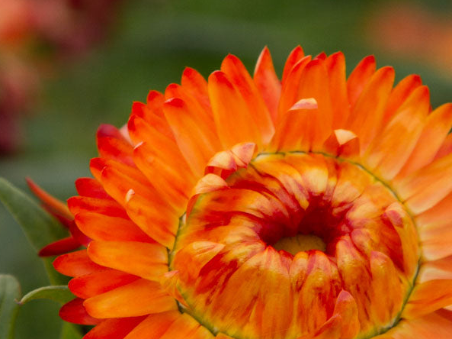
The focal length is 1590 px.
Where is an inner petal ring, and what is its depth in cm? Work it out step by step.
Location: (298, 256)
Opposite edges: (169, 263), (418, 249)
Span in pixels = √((418 - 169)² + (263 - 249)²) = 249 px
Real span ≈ 2.9 cm
Distance from the camera = focal length × real span / span in pixels = 1590 × 2.9 / 249 = 18.5 cm
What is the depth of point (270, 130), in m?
0.193
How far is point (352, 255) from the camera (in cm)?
18.1
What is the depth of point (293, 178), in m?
0.189
